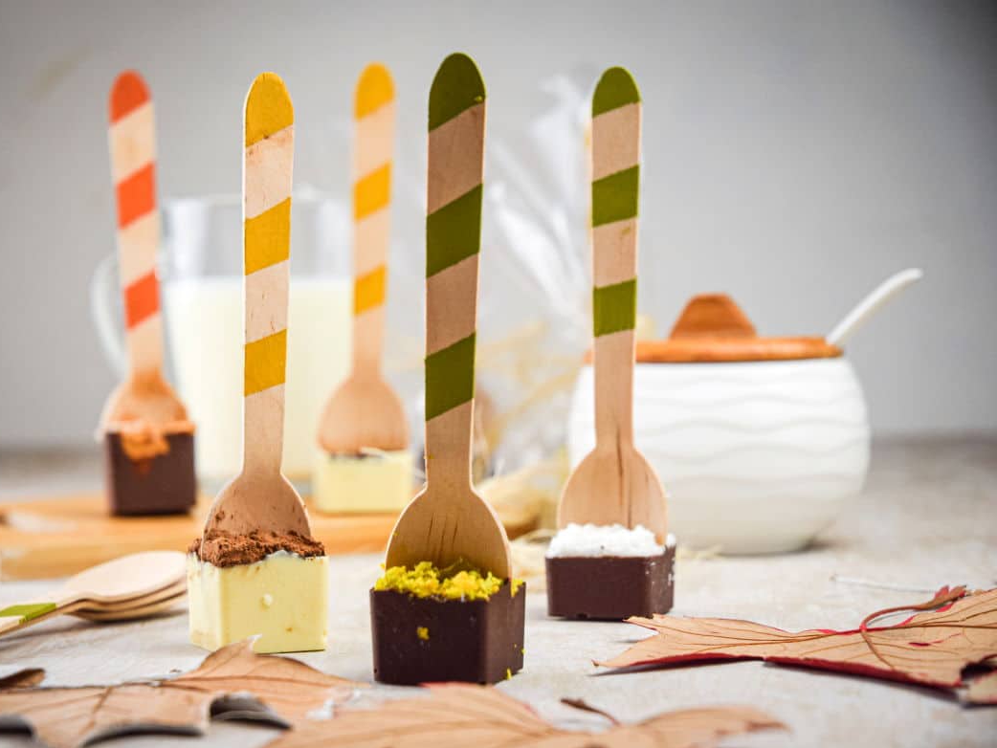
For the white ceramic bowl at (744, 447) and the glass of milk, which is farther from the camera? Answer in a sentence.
The glass of milk is further away.
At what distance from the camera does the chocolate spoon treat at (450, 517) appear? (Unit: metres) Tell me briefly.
Estimated at 0.491 metres.
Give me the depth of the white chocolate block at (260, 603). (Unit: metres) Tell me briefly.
0.509 metres or so.
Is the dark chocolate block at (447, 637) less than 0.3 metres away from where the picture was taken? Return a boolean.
false
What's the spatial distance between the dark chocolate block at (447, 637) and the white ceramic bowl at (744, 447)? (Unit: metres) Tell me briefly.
~0.197 metres
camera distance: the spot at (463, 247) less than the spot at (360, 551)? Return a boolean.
true
